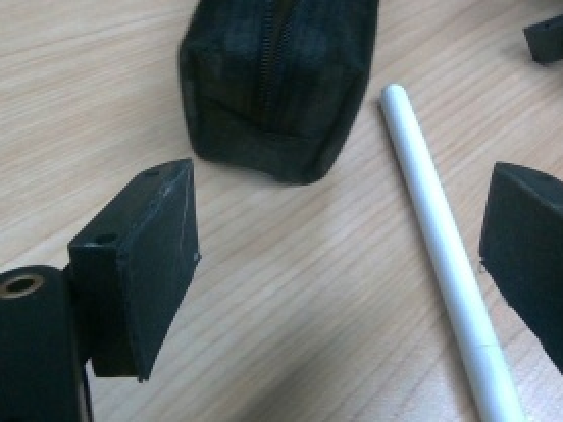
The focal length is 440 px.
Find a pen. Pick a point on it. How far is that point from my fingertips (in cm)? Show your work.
Where the fingertips would meet: pixel (337, 207), depth ≈ 11.4 cm
Pen: pixel (445, 239), depth ≈ 16.1 cm
Ahead = object depth - fingertip depth = 16.1 - 11.4 = 4.7 cm
Right of the fingertips ≈ 4.3 cm
Down from the fingertips ≈ 1.5 cm
Total distance = √(ahead² + right² + down²) = √(4.7² + 4.3² + 1.5²) = 6.5 cm
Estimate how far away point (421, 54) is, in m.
0.241
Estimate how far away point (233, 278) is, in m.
0.153
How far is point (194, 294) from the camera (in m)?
0.148
